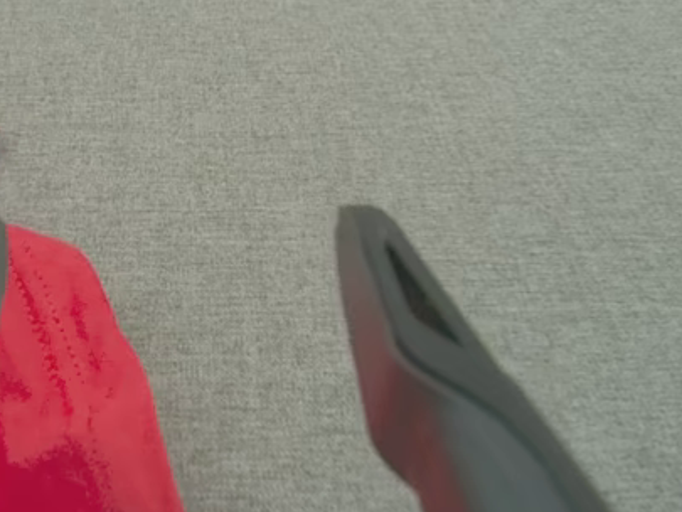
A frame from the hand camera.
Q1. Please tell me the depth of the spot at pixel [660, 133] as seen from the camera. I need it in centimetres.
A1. Around 28.3 cm

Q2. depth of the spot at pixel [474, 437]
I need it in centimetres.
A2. Around 8.1 cm

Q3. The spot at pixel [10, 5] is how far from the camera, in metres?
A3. Around 0.295 m

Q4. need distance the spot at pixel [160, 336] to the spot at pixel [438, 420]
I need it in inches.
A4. Around 5.0 in

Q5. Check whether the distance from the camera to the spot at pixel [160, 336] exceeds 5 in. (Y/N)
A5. Y

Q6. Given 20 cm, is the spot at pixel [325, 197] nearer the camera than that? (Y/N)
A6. N

